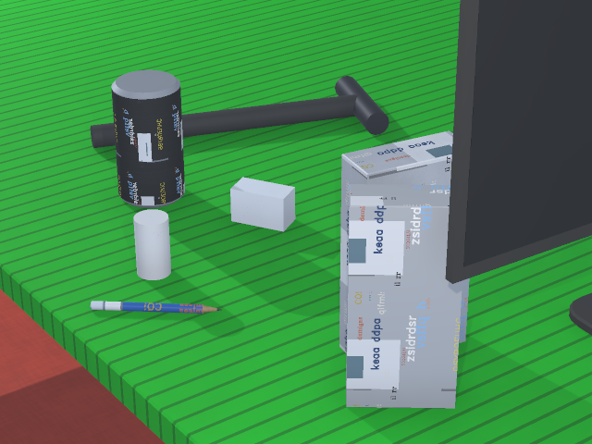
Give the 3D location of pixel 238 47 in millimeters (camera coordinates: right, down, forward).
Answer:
(-73, -219, 1780)

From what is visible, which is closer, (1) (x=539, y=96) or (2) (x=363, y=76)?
(1) (x=539, y=96)

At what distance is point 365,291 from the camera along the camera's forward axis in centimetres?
104.2

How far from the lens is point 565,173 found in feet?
3.31

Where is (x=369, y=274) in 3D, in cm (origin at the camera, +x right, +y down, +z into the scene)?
(5.4, 3.8, 103.5)

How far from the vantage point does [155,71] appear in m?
1.38

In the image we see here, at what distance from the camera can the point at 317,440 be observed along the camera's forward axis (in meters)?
1.05

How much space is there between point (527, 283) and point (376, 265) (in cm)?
27.1

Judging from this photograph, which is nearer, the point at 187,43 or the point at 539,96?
the point at 539,96

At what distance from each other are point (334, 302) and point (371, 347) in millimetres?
170

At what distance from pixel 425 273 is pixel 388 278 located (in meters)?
0.03

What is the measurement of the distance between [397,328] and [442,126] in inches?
21.51

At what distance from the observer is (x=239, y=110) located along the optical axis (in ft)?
5.05

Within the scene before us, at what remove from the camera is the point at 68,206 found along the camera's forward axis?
139.3 cm

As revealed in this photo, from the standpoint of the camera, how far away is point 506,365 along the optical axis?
3.743ft

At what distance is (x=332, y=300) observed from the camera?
48.54 inches

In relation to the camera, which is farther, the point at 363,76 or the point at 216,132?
the point at 363,76
